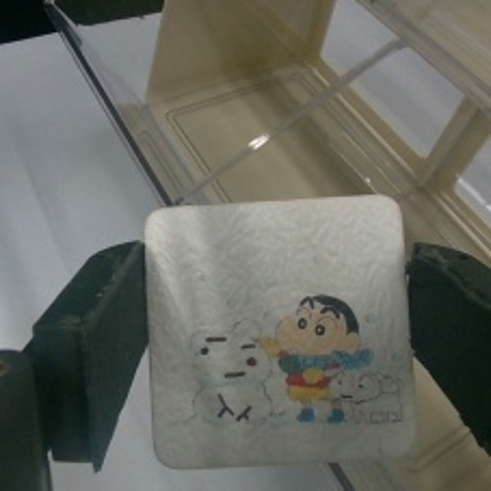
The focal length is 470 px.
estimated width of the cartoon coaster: 1.9 in
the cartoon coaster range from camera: 3.3 in
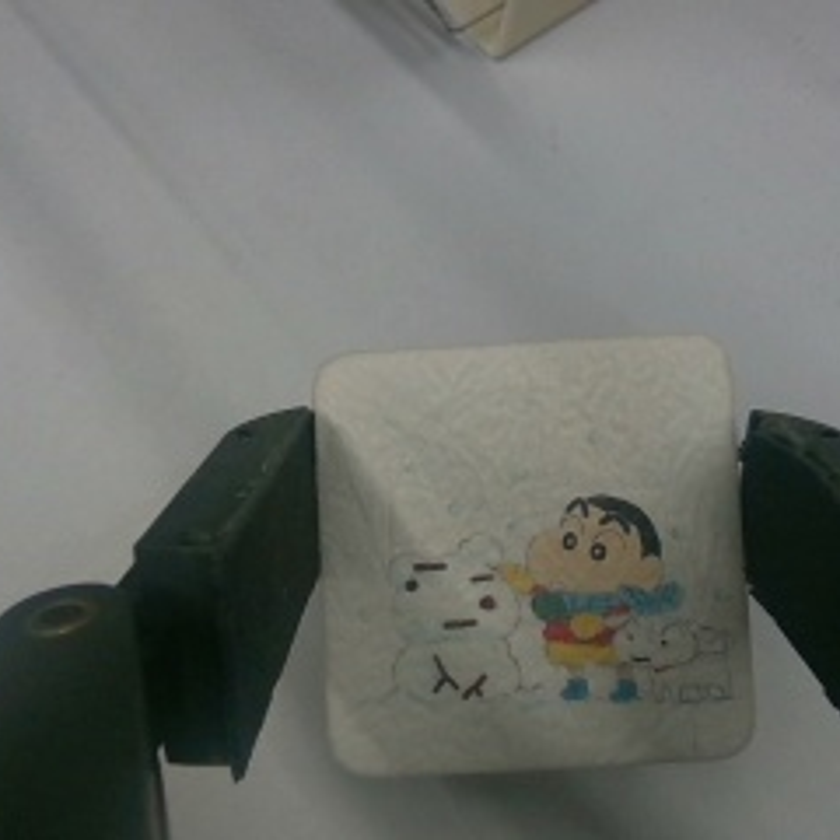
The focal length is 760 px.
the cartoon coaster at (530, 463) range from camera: 3.5 in
